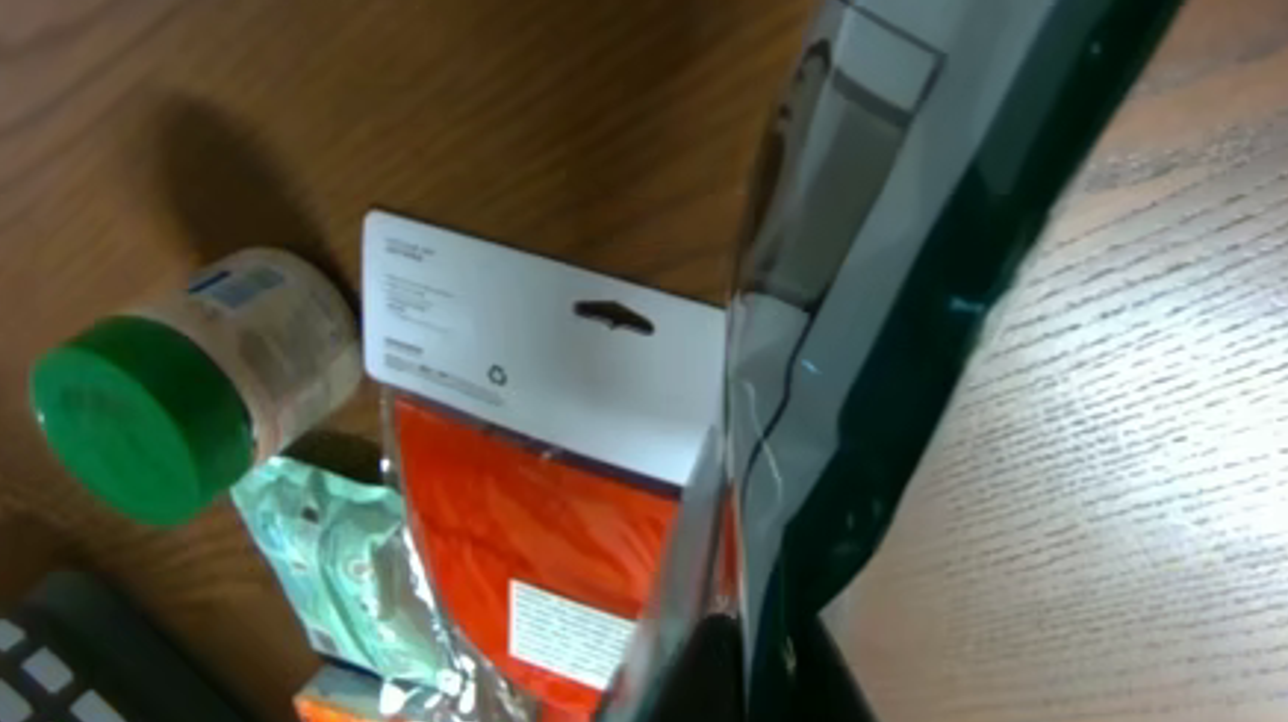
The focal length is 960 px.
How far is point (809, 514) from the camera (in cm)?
8.1
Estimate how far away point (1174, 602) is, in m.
0.296
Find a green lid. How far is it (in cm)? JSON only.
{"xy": [142, 416], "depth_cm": 29.0}
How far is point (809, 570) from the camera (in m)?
0.081
